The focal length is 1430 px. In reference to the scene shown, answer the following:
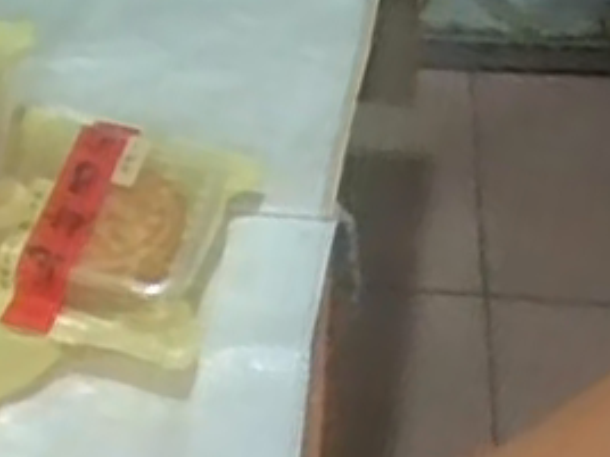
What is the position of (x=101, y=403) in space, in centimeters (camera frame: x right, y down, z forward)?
(-8.3, 7.1, 57.9)

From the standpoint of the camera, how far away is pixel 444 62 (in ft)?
5.498

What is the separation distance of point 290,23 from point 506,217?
0.821m

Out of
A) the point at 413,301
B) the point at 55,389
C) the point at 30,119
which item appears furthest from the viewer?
the point at 413,301

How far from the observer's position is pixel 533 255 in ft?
4.994

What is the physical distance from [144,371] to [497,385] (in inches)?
35.59

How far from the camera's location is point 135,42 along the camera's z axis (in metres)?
0.739

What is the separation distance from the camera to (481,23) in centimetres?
167.0

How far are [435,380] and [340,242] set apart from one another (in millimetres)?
789

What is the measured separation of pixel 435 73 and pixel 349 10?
0.921 m

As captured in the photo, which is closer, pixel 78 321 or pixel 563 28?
pixel 78 321

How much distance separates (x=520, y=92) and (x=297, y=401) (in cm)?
116.4

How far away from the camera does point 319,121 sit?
2.296 feet

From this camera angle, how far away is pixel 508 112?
1.714 m

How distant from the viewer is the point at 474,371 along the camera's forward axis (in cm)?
144.5

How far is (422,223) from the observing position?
4.990ft

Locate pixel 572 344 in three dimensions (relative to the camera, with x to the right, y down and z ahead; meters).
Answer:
(0.266, 0.116, 1.477)

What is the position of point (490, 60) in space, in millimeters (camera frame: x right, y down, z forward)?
(213, -195, 1680)

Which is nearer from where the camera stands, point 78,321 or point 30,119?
point 78,321

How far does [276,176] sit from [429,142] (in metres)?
1.053

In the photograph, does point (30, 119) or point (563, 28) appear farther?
point (563, 28)

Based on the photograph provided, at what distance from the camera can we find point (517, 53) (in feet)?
5.506

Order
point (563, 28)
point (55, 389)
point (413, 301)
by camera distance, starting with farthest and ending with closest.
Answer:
point (563, 28), point (413, 301), point (55, 389)
